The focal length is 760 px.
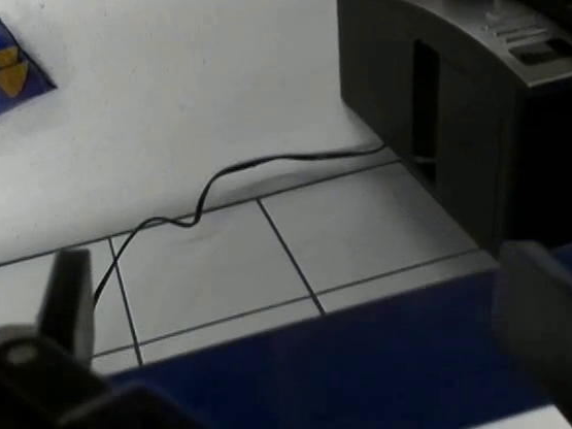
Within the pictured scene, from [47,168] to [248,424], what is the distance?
661mm

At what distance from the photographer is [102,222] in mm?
945

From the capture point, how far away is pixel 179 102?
888 millimetres

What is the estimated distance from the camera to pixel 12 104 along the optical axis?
0.803m

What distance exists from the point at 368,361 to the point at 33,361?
0.217m

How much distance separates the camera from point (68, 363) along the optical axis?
4.31 inches

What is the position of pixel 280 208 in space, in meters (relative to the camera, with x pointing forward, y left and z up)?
(0.984, 0.008, 0.007)

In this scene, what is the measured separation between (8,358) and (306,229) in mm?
843

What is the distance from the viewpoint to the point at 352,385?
30.3 centimetres

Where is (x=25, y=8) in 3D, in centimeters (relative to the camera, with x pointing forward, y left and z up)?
(76.6, 27.5, 21.9)

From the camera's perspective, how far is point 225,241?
3.089 feet

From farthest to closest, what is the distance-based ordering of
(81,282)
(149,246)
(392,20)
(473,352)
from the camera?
1. (149,246)
2. (392,20)
3. (473,352)
4. (81,282)

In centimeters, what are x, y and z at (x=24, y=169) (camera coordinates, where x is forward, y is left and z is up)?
(86.8, 31.2, 5.4)

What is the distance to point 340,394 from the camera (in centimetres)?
30.0

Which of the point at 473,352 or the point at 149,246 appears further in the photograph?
the point at 149,246

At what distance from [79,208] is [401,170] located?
42.2 cm

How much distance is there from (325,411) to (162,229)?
2.284 feet

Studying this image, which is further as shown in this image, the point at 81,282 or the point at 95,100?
the point at 95,100

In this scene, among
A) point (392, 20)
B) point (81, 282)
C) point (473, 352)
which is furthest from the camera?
point (392, 20)

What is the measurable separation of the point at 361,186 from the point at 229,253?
0.202m

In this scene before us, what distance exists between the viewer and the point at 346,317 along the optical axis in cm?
33.1

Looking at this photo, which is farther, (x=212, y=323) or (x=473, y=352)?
(x=212, y=323)

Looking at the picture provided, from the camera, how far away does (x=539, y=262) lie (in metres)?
0.157
